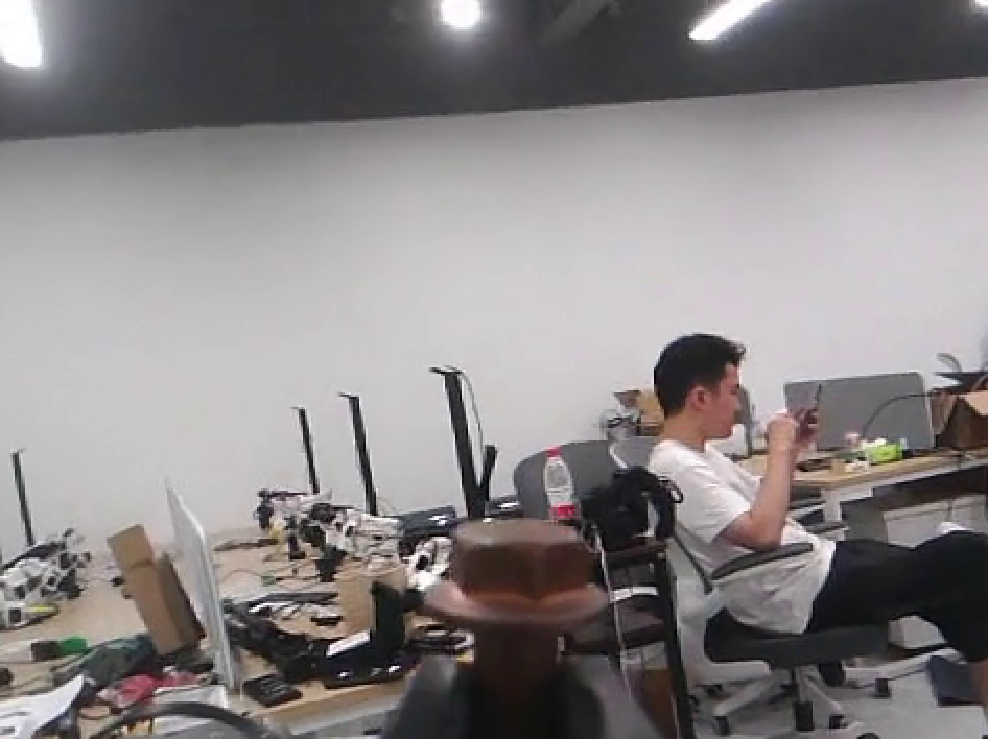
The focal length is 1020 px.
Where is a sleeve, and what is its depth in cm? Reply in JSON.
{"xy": [709, 506], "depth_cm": 247.1}
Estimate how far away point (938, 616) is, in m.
2.70
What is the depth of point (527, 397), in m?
4.80
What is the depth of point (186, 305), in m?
4.40
